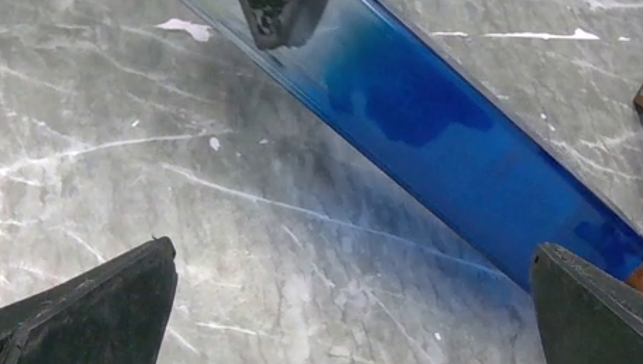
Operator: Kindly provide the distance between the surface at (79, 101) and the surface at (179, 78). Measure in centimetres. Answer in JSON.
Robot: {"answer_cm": 5.8}
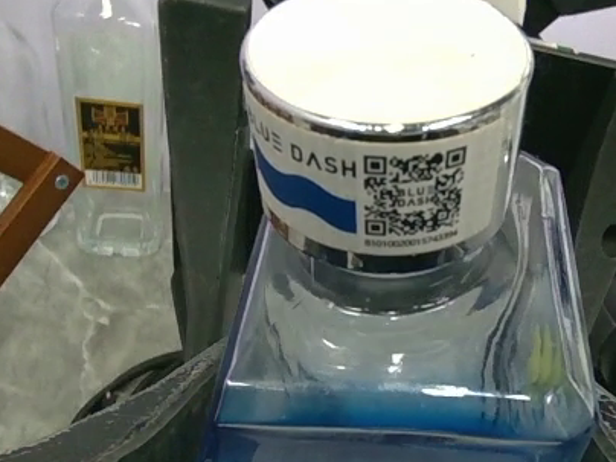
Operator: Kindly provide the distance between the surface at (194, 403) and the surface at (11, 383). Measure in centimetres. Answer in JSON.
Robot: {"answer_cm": 38.2}
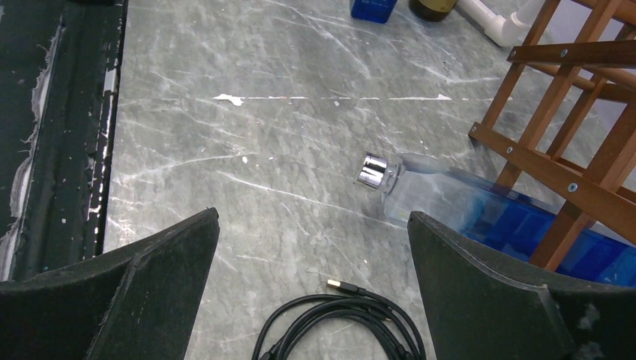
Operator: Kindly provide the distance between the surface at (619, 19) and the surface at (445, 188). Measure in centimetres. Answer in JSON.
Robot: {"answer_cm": 24.1}
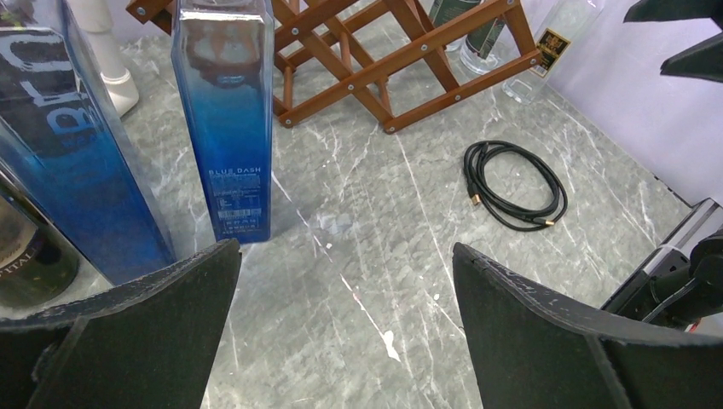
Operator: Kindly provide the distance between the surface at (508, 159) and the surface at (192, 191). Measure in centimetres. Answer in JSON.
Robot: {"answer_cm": 47.4}
